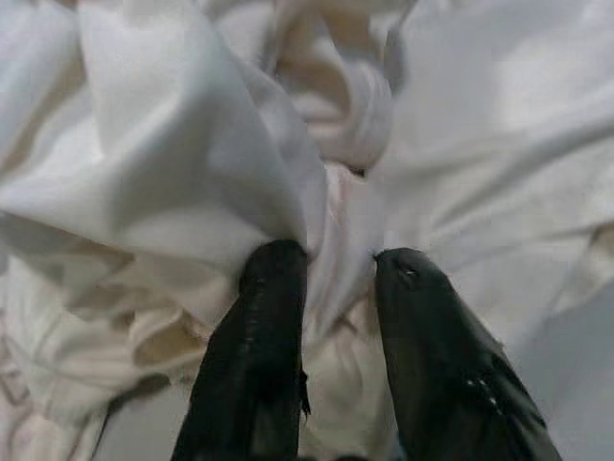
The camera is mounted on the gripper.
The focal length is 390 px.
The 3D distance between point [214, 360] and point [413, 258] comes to 4.8 centimeters.
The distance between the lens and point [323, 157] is 11.6 centimeters.
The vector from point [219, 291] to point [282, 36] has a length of 6.9 centimeters.
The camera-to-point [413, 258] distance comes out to 8.7 centimeters.
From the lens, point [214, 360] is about 6.5 centimeters away.
